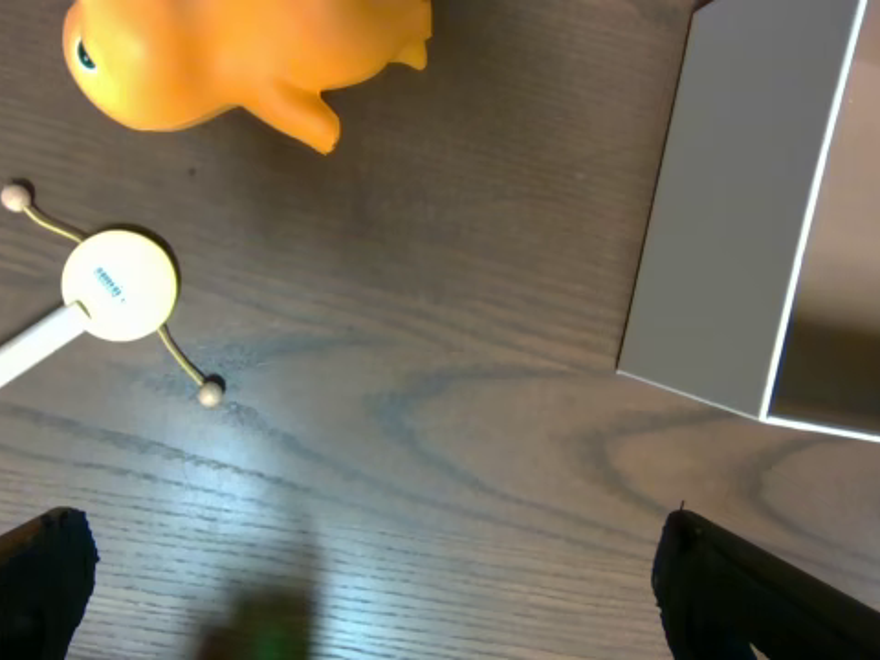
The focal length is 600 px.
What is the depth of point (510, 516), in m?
0.314
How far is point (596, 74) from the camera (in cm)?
29.3
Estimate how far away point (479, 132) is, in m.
0.289
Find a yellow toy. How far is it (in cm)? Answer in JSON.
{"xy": [175, 61], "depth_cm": 21.2}
